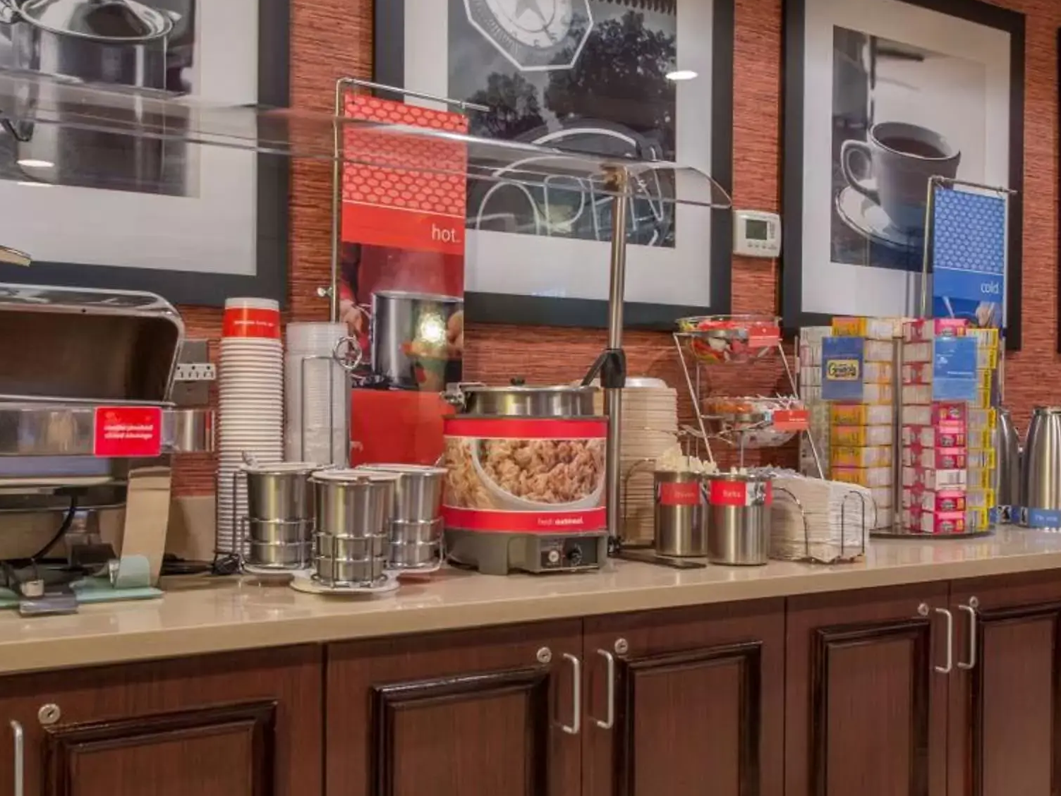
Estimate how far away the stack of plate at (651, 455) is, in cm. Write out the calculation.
Edges: (651, 376), (647, 548)
Physical size: about 33.0 cm
Size in the image = sqrt((651 - 647)^2 + (548 - 376)^2) = 172 px
Focal length: about 1170 px
Depth = focal length * physical size / size in the image = 1170 * 33.0 / 172 = 224.5 cm
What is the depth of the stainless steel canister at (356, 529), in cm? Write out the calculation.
Edges: (351, 468), (351, 589)
Physical size: about 16.8 cm
Size in the image = 589 - 468 = 121 px
Depth = focal length * physical size / size in the image = 1170 * 16.8 / 121 = 162.4 cm
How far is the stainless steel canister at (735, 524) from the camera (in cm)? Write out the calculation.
Edges: (739, 471), (739, 566)
Physical size: about 16.4 cm
Size in the image = 566 - 471 = 95 px
Depth = focal length * physical size / size in the image = 1170 * 16.4 / 95 = 202.0 cm
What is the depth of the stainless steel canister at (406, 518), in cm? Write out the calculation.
Edges: (402, 463), (402, 572)
Physical size: about 16.3 cm
Size in the image = 572 - 463 = 109 px
Depth = focal length * physical size / size in the image = 1170 * 16.3 / 109 = 175.0 cm
